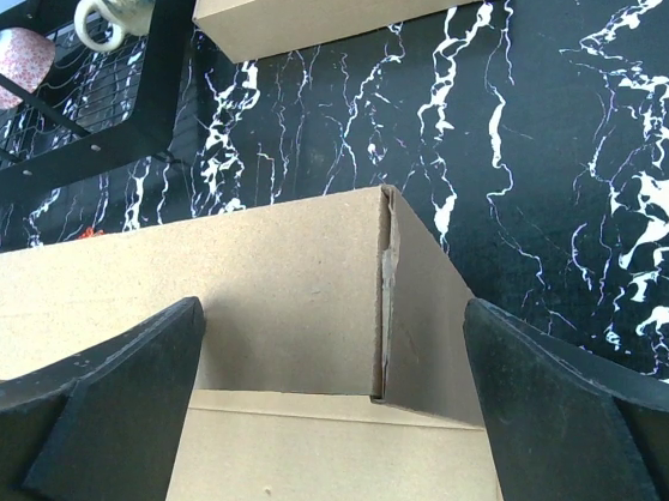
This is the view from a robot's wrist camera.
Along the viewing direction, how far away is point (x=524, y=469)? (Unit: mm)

103 mm.

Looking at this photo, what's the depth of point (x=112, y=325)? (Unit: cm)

16.8 cm.

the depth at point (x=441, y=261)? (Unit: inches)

7.3 in.

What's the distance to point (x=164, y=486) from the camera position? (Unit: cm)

11.7 cm.

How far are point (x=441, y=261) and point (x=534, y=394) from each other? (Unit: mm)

92 mm.

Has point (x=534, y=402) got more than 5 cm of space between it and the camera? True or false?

True.

